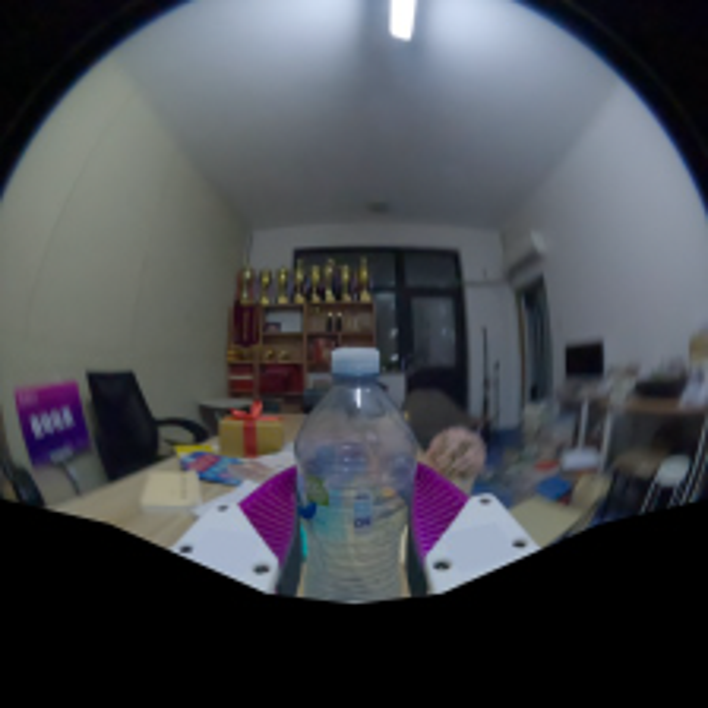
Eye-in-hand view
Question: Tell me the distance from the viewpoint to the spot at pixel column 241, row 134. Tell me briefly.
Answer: That's 1.63 m.

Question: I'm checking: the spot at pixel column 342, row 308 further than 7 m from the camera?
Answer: no

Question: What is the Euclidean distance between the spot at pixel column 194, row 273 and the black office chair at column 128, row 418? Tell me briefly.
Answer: 1.67 m or so.

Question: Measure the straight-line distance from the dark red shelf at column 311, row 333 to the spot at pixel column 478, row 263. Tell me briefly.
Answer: Somewhere around 2.51 m.

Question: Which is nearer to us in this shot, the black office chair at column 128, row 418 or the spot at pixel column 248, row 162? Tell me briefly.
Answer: The black office chair at column 128, row 418 is closer to the camera.

